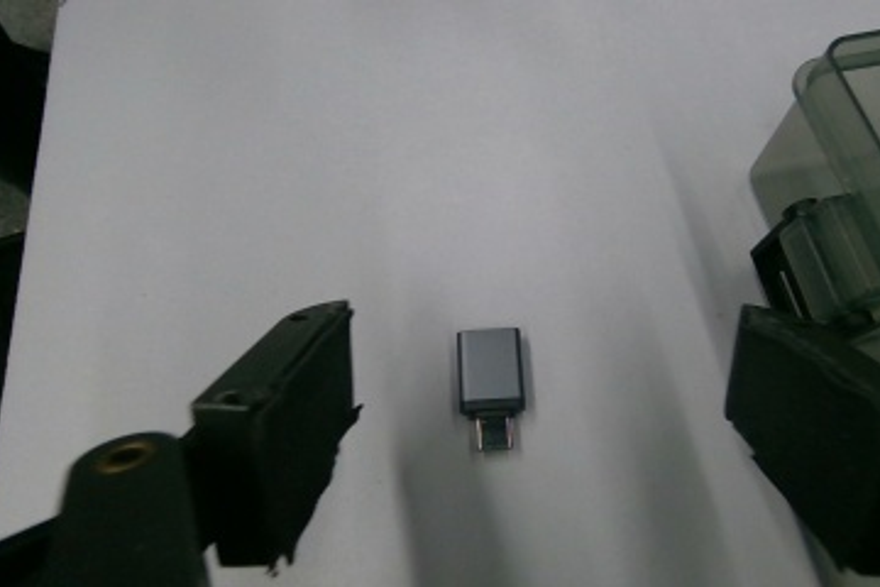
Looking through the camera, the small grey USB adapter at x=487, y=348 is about 11.9 cm away.
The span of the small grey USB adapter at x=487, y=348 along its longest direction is 2.6 cm.
